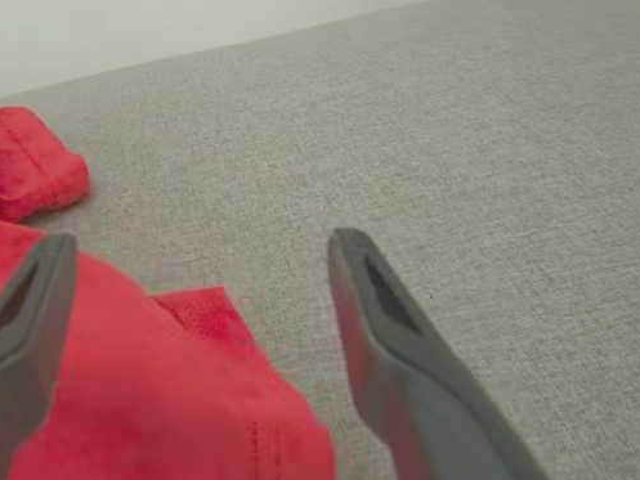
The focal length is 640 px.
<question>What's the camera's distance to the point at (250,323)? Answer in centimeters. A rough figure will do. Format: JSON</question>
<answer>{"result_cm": 21}</answer>
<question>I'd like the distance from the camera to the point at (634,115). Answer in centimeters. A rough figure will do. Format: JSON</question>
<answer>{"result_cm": 30}</answer>
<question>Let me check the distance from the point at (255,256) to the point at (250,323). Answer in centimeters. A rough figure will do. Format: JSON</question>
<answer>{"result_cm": 3}</answer>
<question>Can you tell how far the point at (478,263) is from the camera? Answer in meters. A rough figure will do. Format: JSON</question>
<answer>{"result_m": 0.23}</answer>
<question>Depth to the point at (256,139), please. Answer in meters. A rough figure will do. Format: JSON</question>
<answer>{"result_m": 0.30}</answer>
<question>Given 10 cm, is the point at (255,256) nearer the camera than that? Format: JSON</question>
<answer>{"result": false}</answer>
